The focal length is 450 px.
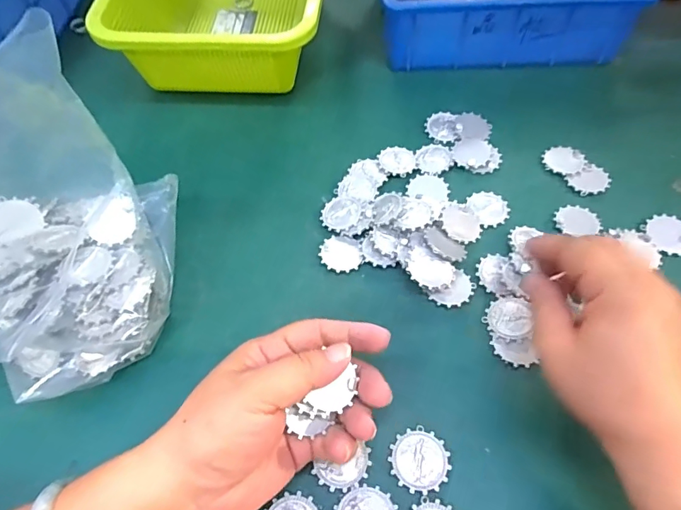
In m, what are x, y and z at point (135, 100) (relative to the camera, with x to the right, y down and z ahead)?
(-0.204, -0.155, 0.453)

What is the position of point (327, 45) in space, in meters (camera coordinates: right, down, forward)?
(-0.013, -0.217, 0.469)

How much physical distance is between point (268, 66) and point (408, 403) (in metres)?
0.299

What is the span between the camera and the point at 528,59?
44.0 cm

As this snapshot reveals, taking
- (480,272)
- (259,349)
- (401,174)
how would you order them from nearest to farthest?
(259,349) < (480,272) < (401,174)

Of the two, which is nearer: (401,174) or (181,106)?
(401,174)

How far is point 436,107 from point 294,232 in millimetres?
184

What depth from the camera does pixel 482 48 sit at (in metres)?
0.433

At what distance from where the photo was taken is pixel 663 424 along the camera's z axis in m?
0.191

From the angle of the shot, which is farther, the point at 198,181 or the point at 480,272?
the point at 198,181

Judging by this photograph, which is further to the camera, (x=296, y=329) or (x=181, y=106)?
(x=181, y=106)

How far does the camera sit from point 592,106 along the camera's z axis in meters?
0.415

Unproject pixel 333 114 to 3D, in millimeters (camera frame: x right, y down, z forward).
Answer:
(-7, -132, 426)

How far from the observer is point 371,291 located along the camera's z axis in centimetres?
32.3

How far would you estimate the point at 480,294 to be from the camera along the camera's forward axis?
0.319 metres

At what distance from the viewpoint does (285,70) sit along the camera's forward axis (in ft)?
1.333

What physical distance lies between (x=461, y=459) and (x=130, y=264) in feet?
0.771

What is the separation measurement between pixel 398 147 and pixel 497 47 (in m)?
0.148

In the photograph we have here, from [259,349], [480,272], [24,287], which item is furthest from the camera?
[480,272]

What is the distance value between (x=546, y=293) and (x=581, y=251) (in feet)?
0.108

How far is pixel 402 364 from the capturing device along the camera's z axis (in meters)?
0.294

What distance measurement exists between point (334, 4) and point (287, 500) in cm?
49.1

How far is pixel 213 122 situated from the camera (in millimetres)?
438
